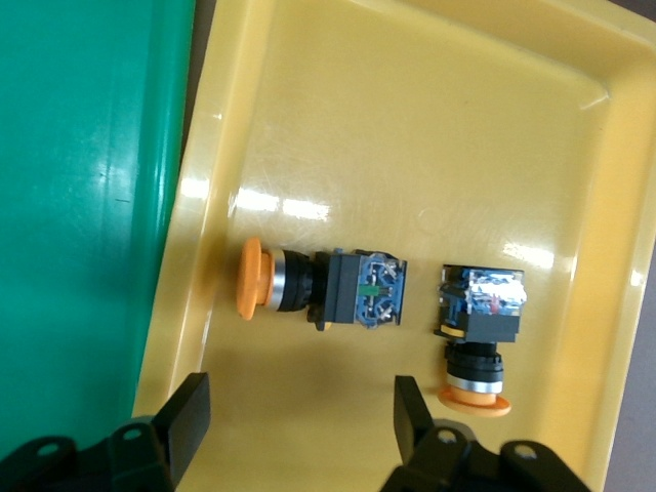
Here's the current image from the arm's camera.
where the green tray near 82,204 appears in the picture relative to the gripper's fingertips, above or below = Above.
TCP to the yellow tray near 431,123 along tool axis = 0.07 m.
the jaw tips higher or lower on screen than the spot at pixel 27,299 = Lower.
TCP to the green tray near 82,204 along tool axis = 0.03 m.
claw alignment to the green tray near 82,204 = 0.10 m left; 0.08 m up.
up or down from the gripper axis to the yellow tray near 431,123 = Up.
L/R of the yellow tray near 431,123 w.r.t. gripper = Right.
